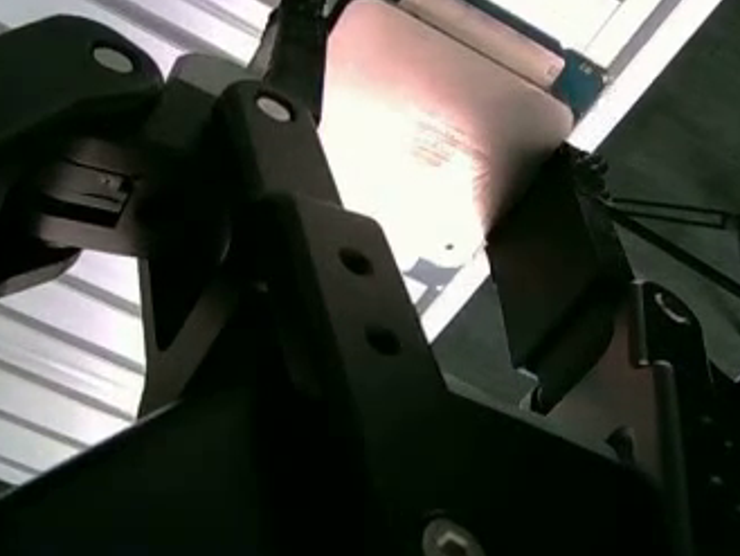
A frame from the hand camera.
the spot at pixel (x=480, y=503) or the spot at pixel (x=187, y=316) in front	The spot at pixel (x=480, y=503)
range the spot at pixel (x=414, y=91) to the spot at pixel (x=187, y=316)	5.7 cm
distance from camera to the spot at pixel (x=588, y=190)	14.1 cm
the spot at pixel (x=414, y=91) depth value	13.9 cm
